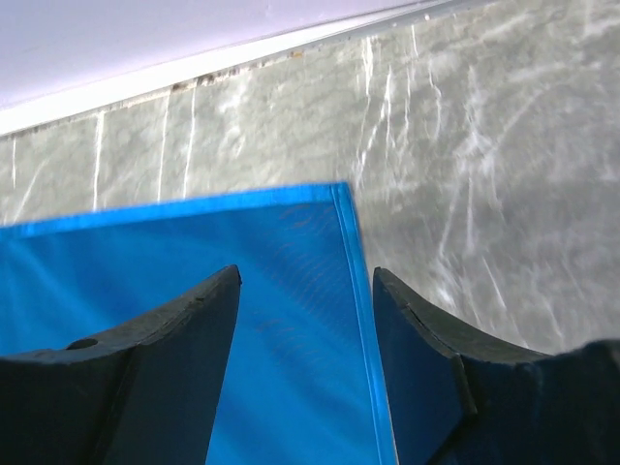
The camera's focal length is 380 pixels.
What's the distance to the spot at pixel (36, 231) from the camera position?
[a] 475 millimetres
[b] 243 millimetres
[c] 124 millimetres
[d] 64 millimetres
b
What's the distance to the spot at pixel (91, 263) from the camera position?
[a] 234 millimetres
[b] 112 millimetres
a
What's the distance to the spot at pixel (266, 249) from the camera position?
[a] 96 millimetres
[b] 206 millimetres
b
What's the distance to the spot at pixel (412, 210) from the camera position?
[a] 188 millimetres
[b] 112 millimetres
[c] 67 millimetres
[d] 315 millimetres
a
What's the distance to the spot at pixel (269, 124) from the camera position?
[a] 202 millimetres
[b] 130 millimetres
a
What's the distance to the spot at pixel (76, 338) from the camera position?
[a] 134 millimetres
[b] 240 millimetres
b
